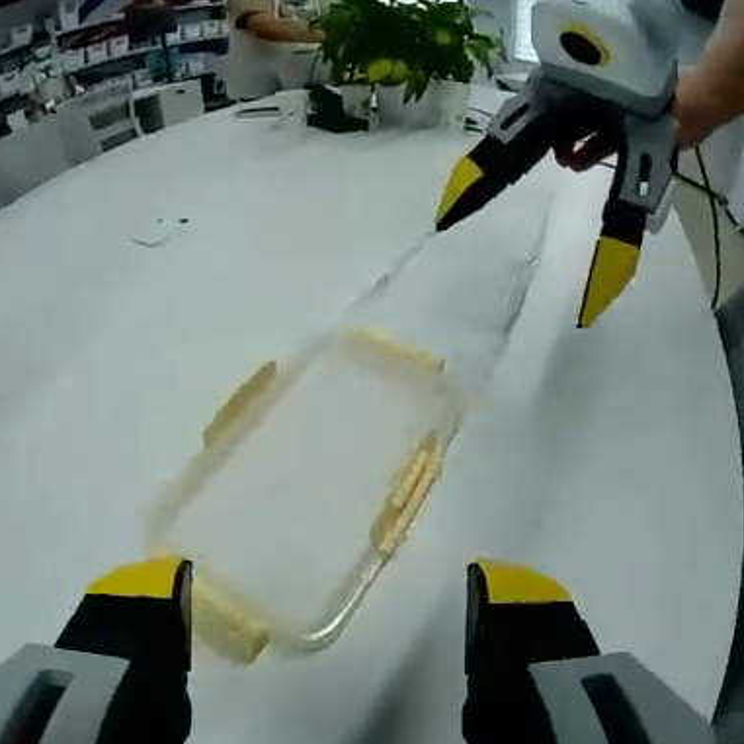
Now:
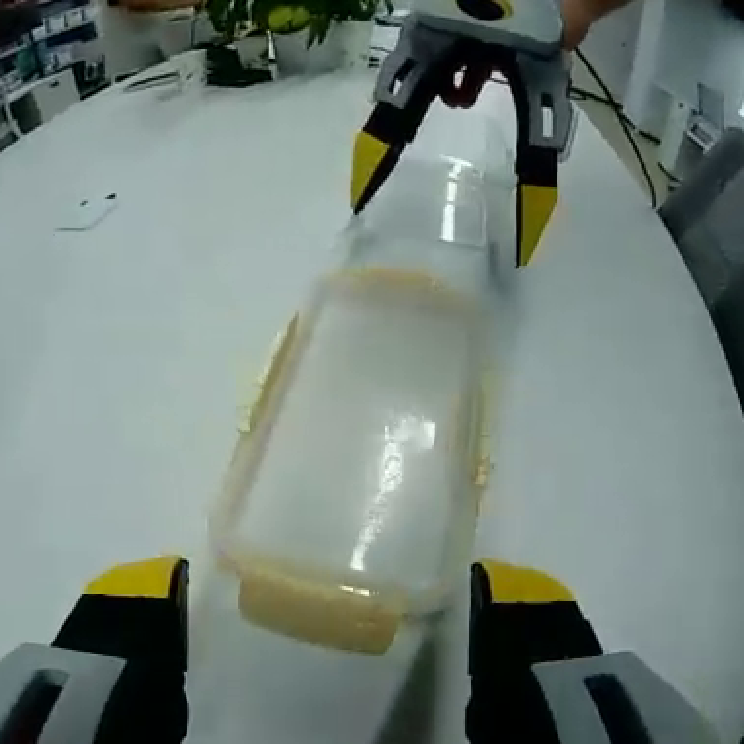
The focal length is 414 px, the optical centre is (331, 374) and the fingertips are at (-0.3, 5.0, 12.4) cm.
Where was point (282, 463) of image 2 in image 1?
[225, 486]
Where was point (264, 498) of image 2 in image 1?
[196, 513]
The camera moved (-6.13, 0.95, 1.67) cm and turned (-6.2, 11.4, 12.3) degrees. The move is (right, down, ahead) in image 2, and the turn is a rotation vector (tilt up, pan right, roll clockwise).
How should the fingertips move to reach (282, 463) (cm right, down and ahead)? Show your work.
Match in image 1: (225, 486)
Lens distortion: small
With the camera's turn undone = (225, 486) rotated by (6.2, -11.4, -12.3) degrees = (160, 475)
Disparity in x = 160 - 282 = -122 px
Pixels from centre = 160 - 331 = -171 px
Depth = (focal length · move right - pixels from centre · move ahead) / disparity = (414 · (-6.13) - (-171) · 1.67) / (-122) = (-2537.82 - (-285.57)) / (-122) = -2252.25 / (-122) = 18.5 cm
Right of the camera = (x - centre x) · depth / focal length = (282 - 331) · 18.5 / 414 = -2.2 cm
Down from the camera = (y - centre y) · depth / focal length = (463 - 374) · 18.5 / 414 = 4.0 cm
From the fingertips = (right, down, depth) - fingertips = (-2.2, 4.0, 18.5) - (-0.3, 5.0, 12.4) = (-1.9, -1.0, 6.1) cm
Would closing now pinch that exact spot? no
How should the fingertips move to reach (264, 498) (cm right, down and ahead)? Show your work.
Match in image 1: (196, 513)
Lens distortion: large, but it mostly cancels out here
With the camera's turn undone = (196, 513) rotated by (6.2, -11.4, -12.3) degrees = (135, 509)
Disparity in x = 135 - 264 = -129 px
Pixels from centre = 135 - 331 = -196 px
Depth = (focal length · move right - pixels from centre · move ahead) / disparity = (414 · (-6.13) - (-196) · 1.67) / (-129) = (-2537.82 - (-327.32)) / (-129) = -2210.5 / (-129) = 17.1 cm
Right of the camera ≈ -2.9 cm
Down from the camera ≈ 5.3 cm
From the fingertips = (right, down, depth) - fingertips = (-2.9, 5.3, 17.1) - (-0.3, 5.0, 12.4) = (-2.6, 0.3, 4.7) cm
Would closing now pinch that exact spot? no
